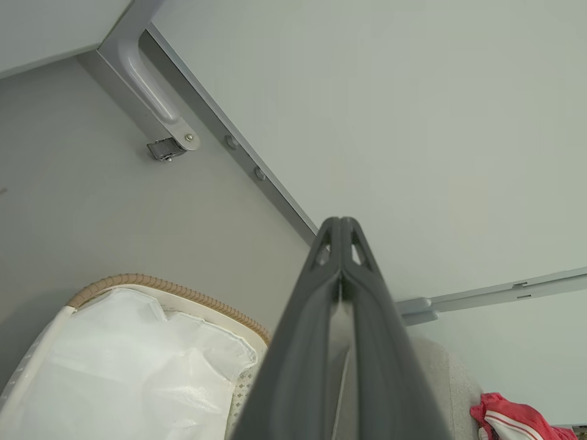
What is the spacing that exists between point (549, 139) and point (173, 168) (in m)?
0.706

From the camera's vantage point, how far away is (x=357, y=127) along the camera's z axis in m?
0.574

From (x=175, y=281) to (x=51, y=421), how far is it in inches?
9.81

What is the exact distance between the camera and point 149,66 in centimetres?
63.3

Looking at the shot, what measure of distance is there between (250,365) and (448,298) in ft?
2.052

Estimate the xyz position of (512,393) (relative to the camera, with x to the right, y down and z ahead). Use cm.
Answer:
(84.9, 68.5, 105.7)

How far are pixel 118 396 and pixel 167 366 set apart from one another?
0.067m

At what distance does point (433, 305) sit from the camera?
34.03 inches

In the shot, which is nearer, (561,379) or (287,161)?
(287,161)

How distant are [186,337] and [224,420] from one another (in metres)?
0.144

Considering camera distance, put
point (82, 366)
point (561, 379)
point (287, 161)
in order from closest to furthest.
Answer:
point (82, 366) → point (287, 161) → point (561, 379)

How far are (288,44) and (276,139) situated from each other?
19.2 centimetres

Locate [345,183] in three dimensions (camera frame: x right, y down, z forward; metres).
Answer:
(0.121, -0.083, 0.669)

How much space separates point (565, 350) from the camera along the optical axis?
81.8 centimetres

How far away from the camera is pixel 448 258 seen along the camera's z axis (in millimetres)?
725

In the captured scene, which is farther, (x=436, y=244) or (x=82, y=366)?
(x=436, y=244)

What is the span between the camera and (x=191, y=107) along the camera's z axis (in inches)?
27.25

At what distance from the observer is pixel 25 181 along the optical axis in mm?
432

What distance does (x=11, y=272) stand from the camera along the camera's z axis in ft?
1.297

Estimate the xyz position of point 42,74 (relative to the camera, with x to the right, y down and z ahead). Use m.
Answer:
(-0.388, -0.226, 0.483)

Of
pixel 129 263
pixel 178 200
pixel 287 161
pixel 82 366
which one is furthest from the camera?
pixel 287 161

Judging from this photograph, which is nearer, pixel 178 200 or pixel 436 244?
pixel 178 200

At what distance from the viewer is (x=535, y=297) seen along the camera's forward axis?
725mm
